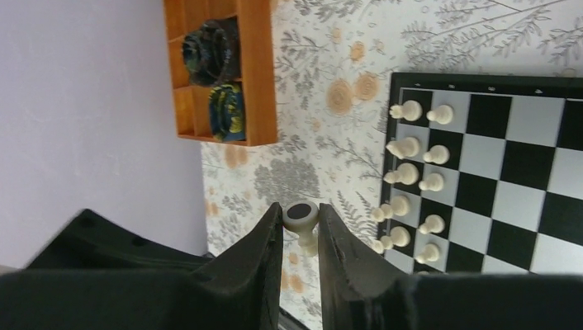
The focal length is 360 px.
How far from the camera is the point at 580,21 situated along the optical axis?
0.740 ft

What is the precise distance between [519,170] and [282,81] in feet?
1.02

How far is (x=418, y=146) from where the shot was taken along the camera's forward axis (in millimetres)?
313

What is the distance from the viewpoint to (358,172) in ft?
1.30

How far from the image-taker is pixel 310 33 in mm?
425

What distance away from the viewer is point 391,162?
34.0 centimetres

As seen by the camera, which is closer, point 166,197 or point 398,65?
point 398,65

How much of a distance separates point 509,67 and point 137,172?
0.63m

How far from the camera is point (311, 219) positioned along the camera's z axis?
13.9 centimetres

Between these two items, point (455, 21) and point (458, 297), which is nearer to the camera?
point (458, 297)

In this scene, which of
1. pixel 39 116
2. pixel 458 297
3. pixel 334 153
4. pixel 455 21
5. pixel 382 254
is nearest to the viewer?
pixel 458 297

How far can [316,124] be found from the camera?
440 millimetres

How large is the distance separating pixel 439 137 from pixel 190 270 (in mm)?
222

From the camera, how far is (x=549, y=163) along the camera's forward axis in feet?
0.78

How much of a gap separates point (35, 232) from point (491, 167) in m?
0.68

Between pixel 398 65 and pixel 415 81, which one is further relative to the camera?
pixel 398 65

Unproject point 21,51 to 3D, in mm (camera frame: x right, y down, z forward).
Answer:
(-405, -171, 548)

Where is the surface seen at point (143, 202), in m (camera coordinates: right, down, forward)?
(-0.287, 0.073, 0.703)

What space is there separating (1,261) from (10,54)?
0.32 m

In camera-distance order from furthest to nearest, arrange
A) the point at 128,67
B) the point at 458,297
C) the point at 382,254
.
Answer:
the point at 128,67 → the point at 382,254 → the point at 458,297

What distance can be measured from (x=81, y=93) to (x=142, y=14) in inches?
6.86

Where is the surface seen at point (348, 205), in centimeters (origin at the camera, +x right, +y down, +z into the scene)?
(6.7, 4.7, 41.9)

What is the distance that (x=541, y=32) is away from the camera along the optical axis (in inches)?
9.58
